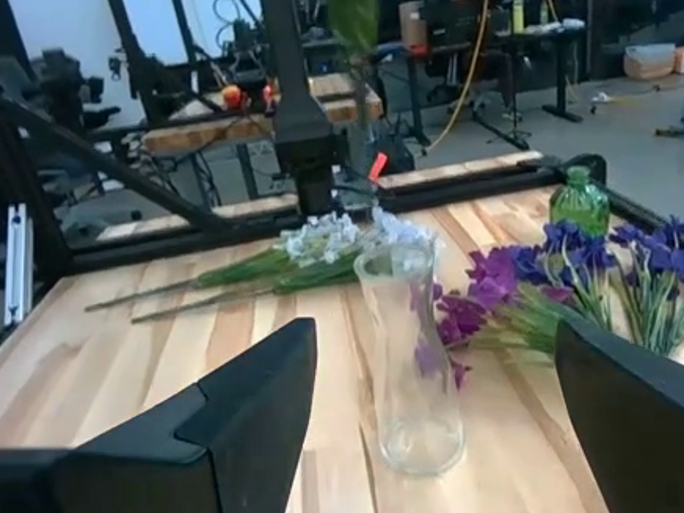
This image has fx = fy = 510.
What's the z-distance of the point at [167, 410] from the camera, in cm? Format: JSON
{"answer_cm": 6.8}
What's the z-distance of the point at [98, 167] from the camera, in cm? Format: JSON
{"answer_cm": 67.5}
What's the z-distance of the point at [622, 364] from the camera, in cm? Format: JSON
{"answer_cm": 7.8}
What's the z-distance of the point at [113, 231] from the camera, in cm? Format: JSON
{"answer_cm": 78.5}
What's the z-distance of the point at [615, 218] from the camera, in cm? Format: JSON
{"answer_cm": 59.4}
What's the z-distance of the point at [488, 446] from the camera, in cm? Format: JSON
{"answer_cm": 32.6}
